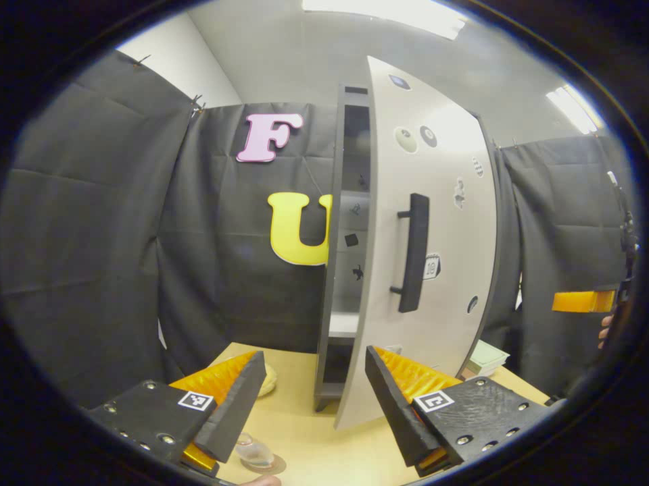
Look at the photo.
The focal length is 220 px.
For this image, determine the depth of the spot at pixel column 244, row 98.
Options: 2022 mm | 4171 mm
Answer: 2022 mm
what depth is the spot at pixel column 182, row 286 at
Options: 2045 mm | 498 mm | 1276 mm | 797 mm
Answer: 797 mm
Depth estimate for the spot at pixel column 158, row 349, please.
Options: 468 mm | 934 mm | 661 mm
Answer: 661 mm
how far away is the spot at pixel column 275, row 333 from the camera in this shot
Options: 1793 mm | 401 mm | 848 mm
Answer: 848 mm
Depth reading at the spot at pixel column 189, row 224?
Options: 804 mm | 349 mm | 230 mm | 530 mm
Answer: 804 mm
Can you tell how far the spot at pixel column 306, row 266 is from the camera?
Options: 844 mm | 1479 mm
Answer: 844 mm
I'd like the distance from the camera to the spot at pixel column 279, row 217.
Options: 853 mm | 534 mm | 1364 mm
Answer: 853 mm
